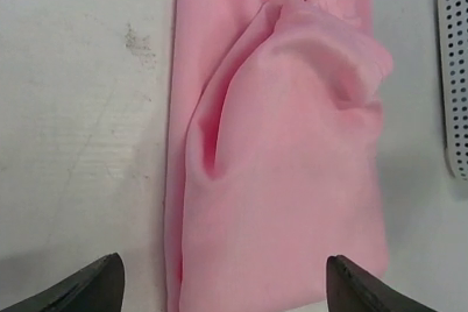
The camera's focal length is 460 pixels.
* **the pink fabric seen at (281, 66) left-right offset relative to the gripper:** Right by 25 mm.
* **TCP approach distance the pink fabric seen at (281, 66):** 141 mm.
